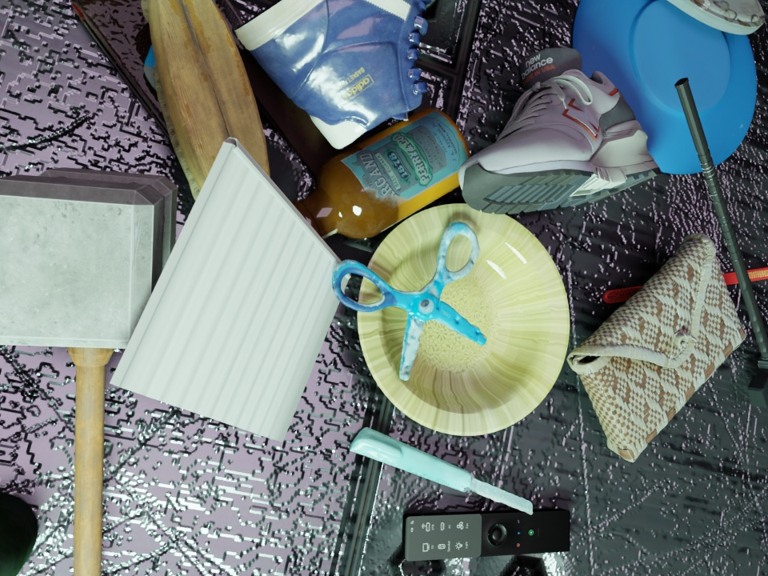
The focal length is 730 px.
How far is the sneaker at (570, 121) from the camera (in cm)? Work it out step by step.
Opposite edges: (459, 168), (658, 168)
Actual size across the view ≈ 16.5 cm
Size in the image = 658 − 459 = 199 px
Depth = focal length × actual size / size in the image = 730 × 16.5 / 199 = 60.5 cm
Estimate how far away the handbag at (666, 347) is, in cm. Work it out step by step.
Opposite edges: (705, 236), (626, 460)
Actual size across the view ≈ 21.1 cm
Size in the image = √((705 − 626)² + (460 − 236)²) = 238 px
Depth = focal length × actual size / size in the image = 730 × 21.1 / 238 = 64.7 cm
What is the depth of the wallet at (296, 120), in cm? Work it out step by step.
Opposite edges: (241, 49), (334, 156)
Actual size across the view ≈ 11.1 cm
Size in the image = √((334 − 241)² + (156 − 49)²) = 142 px
Depth = focal length × actual size / size in the image = 730 × 11.1 / 142 = 57.1 cm
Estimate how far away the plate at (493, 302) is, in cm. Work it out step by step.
Opposite edges: (463, 204), (463, 436)
Actual size across the view ≈ 19.0 cm
Size in the image = 436 − 204 = 232 px
Depth = focal length × actual size / size in the image = 730 × 19.0 / 232 = 59.8 cm
